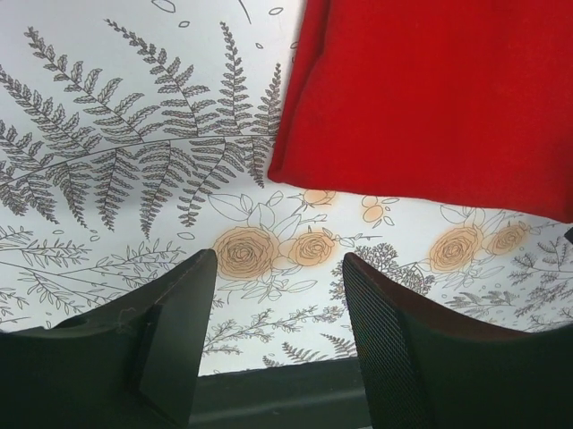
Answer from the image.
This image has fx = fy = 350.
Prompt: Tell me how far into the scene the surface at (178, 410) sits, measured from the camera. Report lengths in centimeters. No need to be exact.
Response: 10 centimeters

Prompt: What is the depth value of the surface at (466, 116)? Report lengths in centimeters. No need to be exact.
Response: 18 centimeters

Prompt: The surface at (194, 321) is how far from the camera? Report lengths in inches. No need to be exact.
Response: 5 inches

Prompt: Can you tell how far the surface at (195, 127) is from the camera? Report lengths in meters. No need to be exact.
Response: 0.16 meters

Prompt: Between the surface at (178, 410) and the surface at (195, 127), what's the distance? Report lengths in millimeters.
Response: 115 millimeters

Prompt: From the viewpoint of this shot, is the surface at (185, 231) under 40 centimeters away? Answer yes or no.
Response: yes

